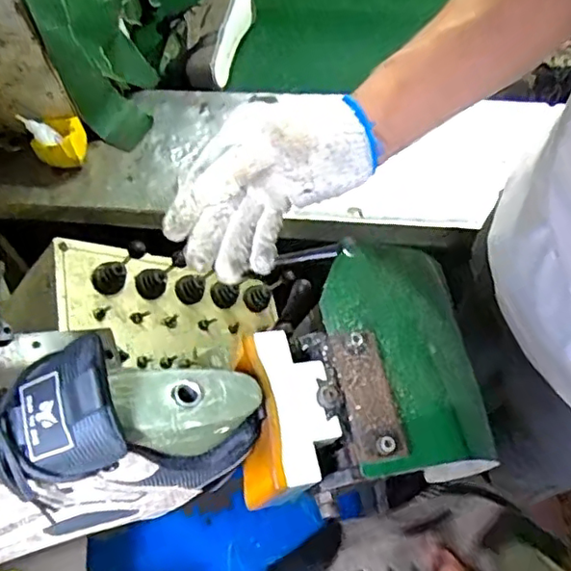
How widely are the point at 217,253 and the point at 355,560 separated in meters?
0.245

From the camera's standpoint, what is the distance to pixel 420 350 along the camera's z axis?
43.2 centimetres

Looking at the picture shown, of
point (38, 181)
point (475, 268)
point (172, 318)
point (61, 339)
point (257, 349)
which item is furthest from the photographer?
point (38, 181)

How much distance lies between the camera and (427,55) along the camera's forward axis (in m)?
0.433

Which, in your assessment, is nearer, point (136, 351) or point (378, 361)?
point (378, 361)

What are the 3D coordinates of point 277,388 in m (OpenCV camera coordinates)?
(-0.005, 0.066, 0.391)

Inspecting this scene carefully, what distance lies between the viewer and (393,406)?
0.400m

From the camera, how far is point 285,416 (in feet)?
1.259

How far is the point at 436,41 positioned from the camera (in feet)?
1.422

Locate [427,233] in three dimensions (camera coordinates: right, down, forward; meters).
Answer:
(0.205, -0.075, 0.880)

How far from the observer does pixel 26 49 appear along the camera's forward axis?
0.774 m

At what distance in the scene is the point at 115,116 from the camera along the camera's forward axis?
929mm

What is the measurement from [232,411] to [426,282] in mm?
203

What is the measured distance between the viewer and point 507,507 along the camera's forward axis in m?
0.511

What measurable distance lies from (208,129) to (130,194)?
16.3 centimetres

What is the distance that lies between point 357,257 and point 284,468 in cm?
16.9

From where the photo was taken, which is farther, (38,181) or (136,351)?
(38,181)

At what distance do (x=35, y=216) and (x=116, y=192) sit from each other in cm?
13.0

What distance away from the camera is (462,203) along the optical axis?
0.813 meters

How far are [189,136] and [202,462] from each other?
660 millimetres

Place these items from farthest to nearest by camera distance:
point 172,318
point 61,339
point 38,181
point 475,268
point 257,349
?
point 38,181, point 172,318, point 475,268, point 61,339, point 257,349

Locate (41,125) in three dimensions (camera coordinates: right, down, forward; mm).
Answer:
(-347, -228, 858)

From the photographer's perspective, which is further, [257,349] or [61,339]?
[61,339]
